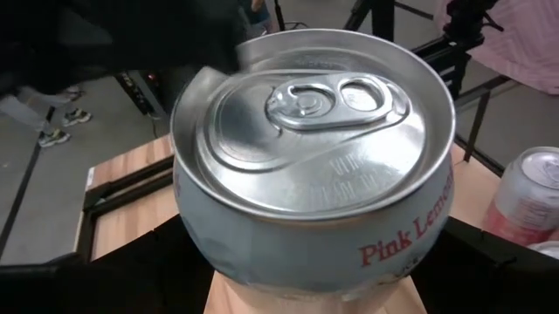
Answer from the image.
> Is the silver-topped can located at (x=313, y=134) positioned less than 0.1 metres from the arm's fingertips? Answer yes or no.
yes
